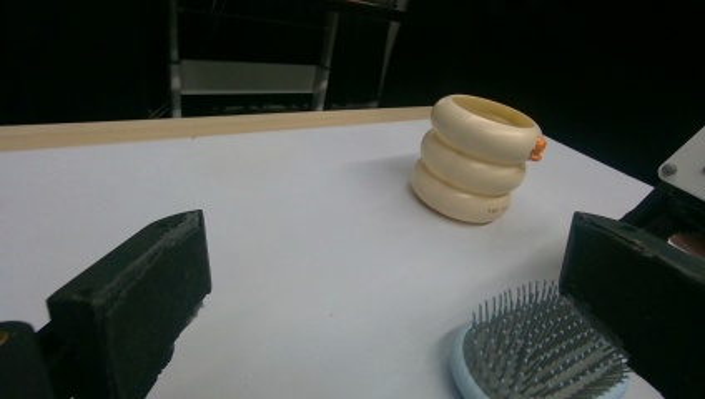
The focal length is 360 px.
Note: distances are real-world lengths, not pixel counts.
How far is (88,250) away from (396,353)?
0.202 meters

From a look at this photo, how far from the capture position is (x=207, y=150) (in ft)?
1.174

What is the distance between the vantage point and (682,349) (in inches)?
2.52

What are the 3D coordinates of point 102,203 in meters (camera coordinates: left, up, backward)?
(0.184, -0.003, -0.264)

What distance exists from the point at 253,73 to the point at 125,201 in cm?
156.4

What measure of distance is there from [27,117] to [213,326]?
1.444 m

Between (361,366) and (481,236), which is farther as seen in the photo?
(481,236)

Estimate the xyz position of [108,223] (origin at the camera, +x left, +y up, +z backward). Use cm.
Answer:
(16.9, -1.7, -24.8)

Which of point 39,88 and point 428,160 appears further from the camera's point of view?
point 39,88

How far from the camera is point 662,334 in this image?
67 millimetres

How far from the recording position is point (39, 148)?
11.95 inches

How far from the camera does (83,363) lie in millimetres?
53

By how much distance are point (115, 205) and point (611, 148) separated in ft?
4.543

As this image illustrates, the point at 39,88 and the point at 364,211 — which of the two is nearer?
the point at 364,211

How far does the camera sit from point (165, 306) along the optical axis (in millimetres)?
67

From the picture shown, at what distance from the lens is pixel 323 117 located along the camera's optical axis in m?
0.560

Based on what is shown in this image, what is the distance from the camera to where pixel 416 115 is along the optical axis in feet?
2.177
